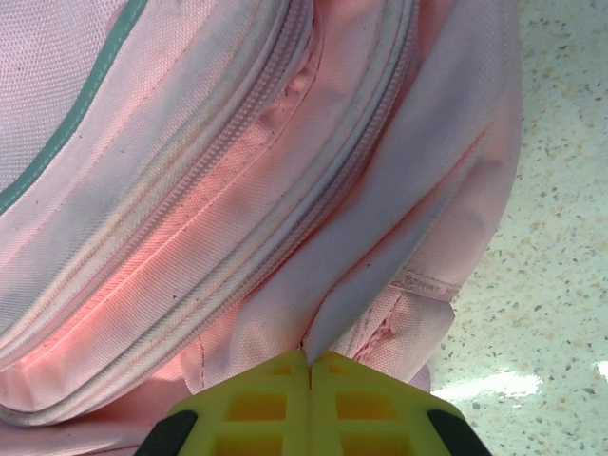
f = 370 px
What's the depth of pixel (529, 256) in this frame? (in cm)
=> 17.4 centimetres.
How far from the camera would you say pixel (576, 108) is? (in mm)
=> 162 millimetres.
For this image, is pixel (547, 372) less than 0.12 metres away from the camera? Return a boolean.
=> False
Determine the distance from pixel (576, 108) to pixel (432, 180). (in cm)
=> 10.8 centimetres.
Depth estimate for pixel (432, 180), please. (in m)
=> 0.106 metres.
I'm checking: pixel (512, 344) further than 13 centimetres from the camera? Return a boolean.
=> True
